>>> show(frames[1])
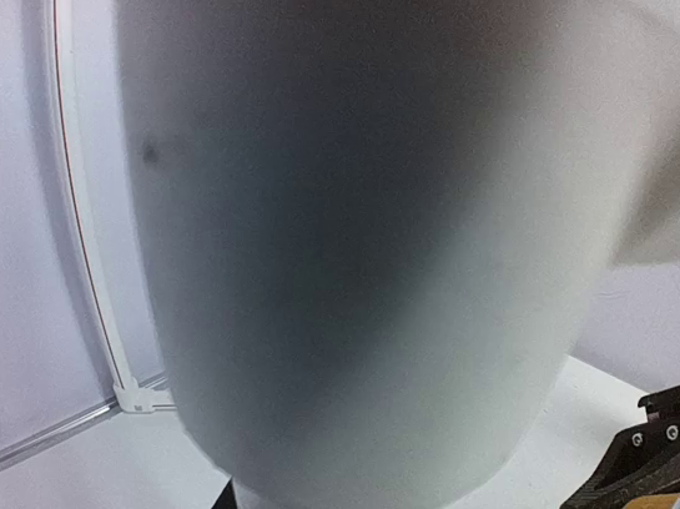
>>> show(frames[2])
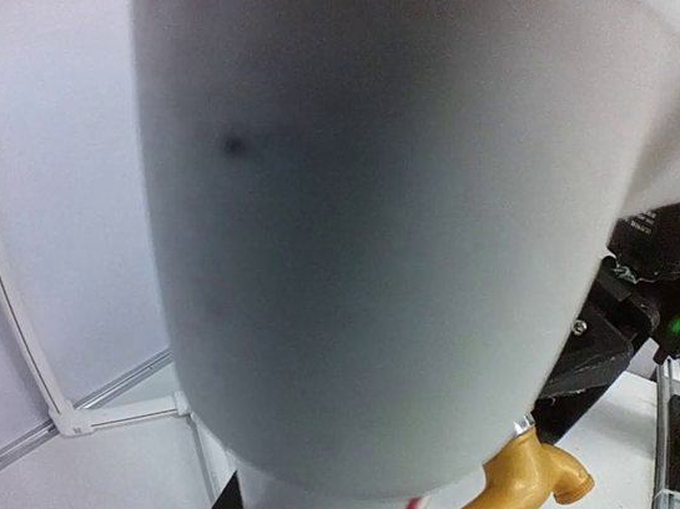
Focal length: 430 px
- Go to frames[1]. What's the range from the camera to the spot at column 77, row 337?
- 46.2 cm.
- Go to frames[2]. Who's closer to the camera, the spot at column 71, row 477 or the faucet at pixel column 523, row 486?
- The faucet at pixel column 523, row 486.
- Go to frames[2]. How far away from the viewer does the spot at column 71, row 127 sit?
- 41.7 cm.
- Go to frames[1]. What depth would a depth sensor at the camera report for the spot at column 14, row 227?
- 36.5 cm.
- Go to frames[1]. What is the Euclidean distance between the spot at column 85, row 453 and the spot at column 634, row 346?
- 88.0 cm.
